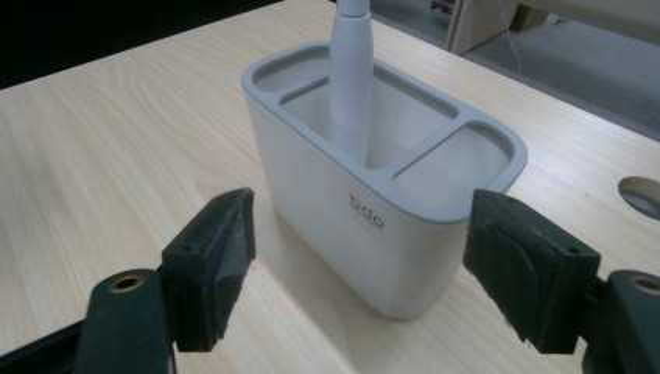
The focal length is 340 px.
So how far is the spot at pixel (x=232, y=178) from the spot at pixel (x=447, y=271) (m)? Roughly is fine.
0.19m

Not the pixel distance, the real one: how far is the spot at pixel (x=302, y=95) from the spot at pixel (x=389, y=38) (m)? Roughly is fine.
0.32m

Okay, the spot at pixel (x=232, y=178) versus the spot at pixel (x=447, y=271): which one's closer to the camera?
the spot at pixel (x=447, y=271)

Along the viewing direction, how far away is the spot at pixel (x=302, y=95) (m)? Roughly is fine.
0.19m

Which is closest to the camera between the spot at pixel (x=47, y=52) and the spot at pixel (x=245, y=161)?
the spot at pixel (x=245, y=161)

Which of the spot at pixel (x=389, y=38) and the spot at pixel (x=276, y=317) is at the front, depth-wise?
the spot at pixel (x=276, y=317)

